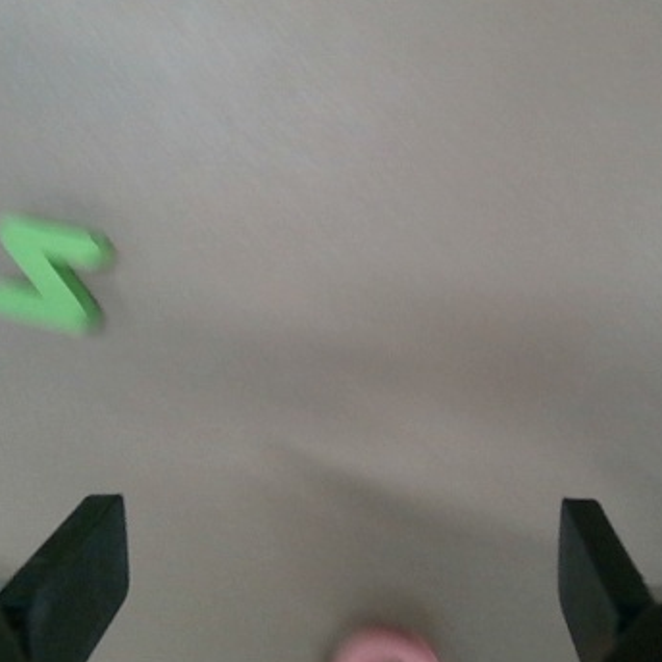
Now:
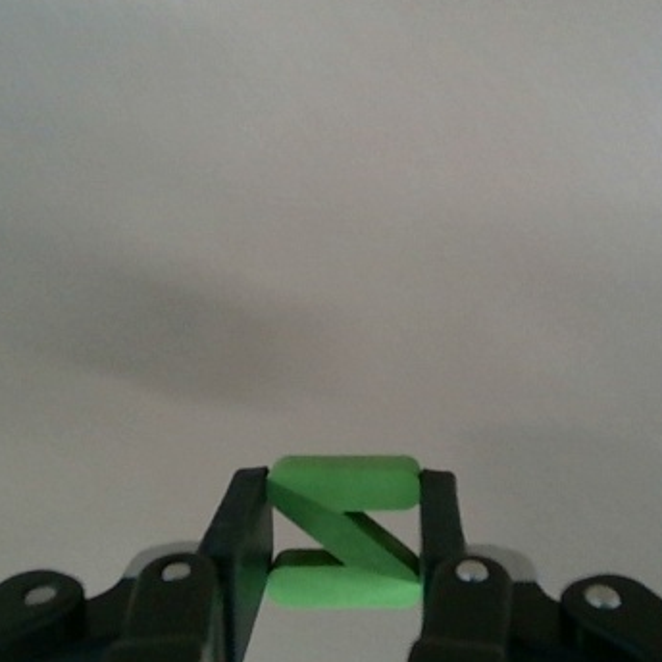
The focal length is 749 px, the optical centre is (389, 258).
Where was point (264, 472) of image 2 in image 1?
on the gripper
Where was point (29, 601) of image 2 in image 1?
on the gripper
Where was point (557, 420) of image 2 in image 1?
out of view
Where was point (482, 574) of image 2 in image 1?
on the gripper
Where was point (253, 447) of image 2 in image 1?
out of view
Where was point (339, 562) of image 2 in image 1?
out of view
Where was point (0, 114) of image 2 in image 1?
out of view
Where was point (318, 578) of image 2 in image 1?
out of view
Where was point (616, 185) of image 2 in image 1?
out of view
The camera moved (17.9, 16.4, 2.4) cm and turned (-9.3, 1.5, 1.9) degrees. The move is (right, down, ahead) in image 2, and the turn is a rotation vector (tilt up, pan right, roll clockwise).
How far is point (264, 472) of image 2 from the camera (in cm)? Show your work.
Same point in image 1: it moves with the camera, so can't triangulate
Depth by eye ≈ 16.1 cm
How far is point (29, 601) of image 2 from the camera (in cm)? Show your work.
Same point in image 1: it moves with the camera, so can't triangulate
Depth by eye ≈ 10.7 cm
